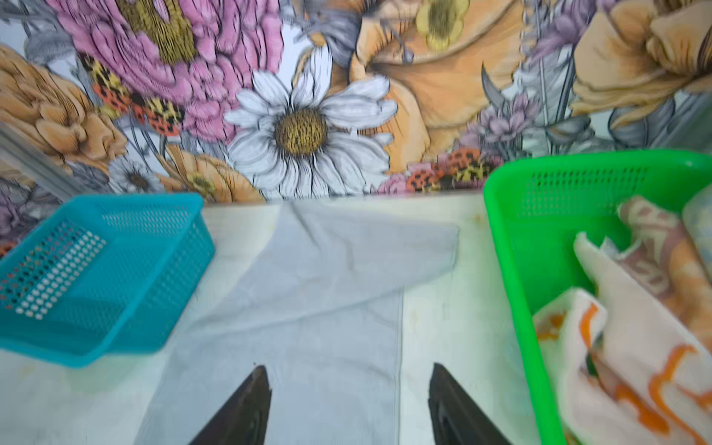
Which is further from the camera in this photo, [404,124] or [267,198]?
[267,198]

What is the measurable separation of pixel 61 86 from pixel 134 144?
0.391 ft

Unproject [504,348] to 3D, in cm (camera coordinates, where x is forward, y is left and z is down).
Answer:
(30.2, -18.9, 12.8)

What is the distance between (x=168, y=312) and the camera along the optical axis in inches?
15.36

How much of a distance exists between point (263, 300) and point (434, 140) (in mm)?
376

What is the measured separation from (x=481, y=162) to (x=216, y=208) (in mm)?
556

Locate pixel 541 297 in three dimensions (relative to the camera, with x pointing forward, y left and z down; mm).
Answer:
(322, -250, 75)

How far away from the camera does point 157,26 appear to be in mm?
346

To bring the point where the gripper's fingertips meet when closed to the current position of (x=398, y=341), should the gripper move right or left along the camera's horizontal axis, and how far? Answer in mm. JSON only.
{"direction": "right", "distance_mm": 66}

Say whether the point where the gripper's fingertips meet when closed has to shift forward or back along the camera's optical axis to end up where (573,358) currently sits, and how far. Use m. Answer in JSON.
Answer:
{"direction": "forward", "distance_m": 0.104}

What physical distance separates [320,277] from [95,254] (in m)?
0.515

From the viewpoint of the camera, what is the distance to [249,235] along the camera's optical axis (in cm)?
49.7

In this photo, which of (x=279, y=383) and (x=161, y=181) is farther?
(x=161, y=181)

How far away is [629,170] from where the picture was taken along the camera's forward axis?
0.316m

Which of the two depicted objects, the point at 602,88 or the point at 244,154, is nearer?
the point at 602,88

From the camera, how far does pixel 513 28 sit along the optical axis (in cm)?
29.5

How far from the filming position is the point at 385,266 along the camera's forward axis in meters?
0.398

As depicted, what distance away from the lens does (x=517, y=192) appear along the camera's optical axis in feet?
1.169

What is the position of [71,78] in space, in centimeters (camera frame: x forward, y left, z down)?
(41.9, 46.5, -24.9)

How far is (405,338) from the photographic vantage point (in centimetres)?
33.1

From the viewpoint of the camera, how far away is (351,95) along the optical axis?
1.245ft

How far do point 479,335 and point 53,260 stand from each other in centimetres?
75.8

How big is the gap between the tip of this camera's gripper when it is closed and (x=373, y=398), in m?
0.247

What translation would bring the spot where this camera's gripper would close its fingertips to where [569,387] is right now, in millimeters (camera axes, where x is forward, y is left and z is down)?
(102, -176, 62)

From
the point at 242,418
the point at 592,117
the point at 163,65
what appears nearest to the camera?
the point at 242,418

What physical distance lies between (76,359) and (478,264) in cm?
52.3

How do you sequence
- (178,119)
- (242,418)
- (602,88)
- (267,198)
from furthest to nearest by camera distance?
(267,198)
(178,119)
(602,88)
(242,418)
